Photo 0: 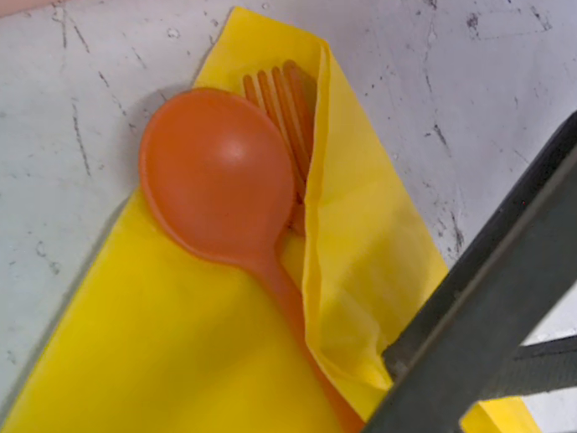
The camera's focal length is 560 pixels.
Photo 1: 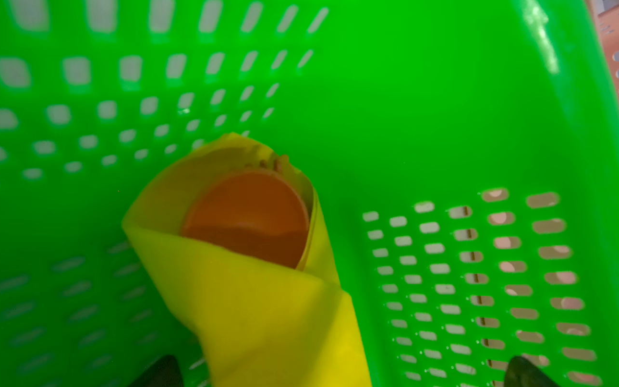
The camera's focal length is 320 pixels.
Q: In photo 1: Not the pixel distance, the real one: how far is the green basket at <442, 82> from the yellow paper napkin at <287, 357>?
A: That's roughly 8.1 centimeters.
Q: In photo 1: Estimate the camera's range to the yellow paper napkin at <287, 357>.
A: It's roughly 9.0 centimeters from the lens.
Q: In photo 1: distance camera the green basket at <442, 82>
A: About 8.4 centimeters.
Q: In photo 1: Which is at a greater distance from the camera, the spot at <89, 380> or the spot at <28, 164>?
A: It's the spot at <89, 380>.
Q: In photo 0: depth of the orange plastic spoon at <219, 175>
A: Maybe 16.1 centimeters.
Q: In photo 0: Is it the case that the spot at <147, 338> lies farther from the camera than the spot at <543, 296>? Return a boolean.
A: True
